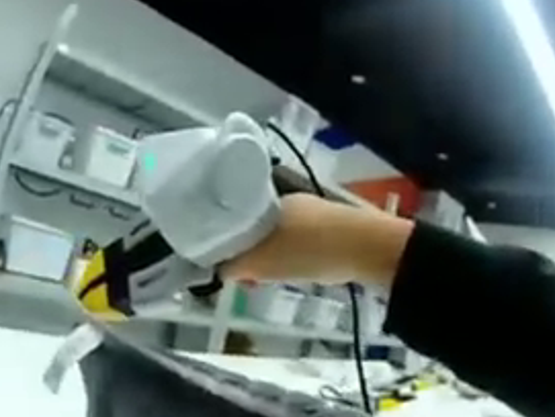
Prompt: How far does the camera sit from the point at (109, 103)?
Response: 2.8 m

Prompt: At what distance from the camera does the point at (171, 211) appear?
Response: 0.2 m

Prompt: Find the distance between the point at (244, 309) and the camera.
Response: 3.7 m

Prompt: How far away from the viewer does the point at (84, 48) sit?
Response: 2.8 m

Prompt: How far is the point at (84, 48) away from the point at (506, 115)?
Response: 3.4 m

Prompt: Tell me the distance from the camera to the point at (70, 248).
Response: 2.4 m

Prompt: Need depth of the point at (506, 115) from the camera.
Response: 3.2 m

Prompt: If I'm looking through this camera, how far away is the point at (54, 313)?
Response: 2.5 m

